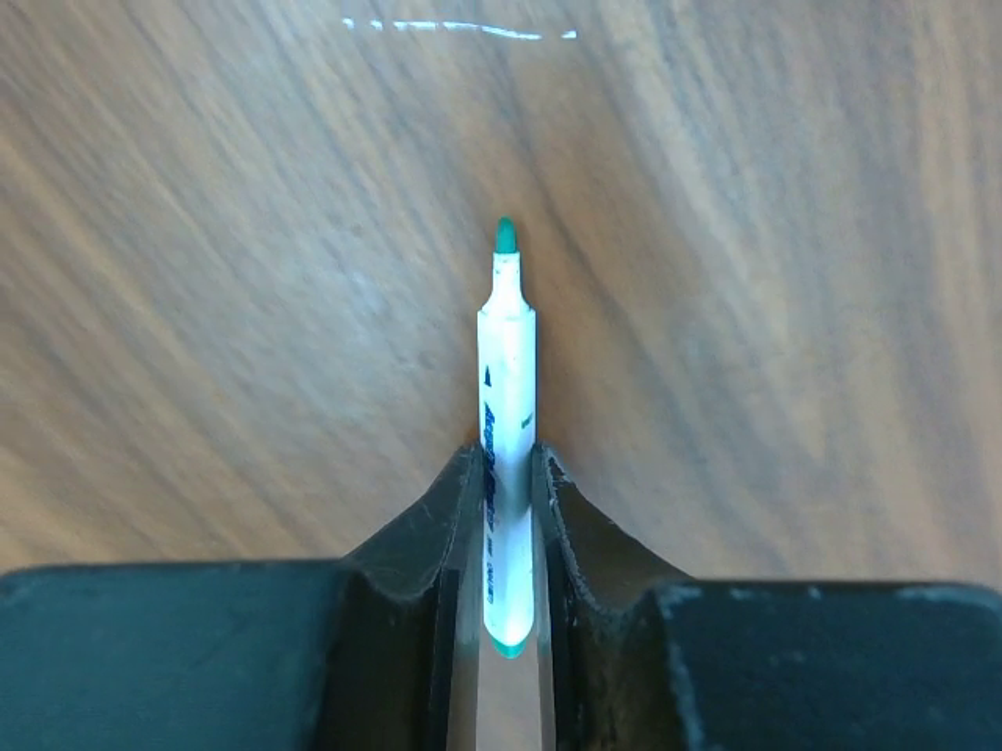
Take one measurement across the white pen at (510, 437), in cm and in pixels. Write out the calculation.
True size: about 1.2 cm
Endpoints: (481, 438), (534, 437)
Apparent size = sqrt((534 - 481)^2 + (438 - 437)^2) = 53 px
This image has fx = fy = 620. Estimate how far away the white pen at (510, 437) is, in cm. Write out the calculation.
Distance = focal length * true size / apparent size = 620 * 1.2 / 53 = 14.0 cm
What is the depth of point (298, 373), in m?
0.145
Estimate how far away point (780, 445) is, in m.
0.149
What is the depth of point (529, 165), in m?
0.127
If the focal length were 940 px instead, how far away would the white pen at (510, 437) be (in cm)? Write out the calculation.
Distance = focal length * true size / apparent size = 940 * 1.2 / 53 = 21.3 cm
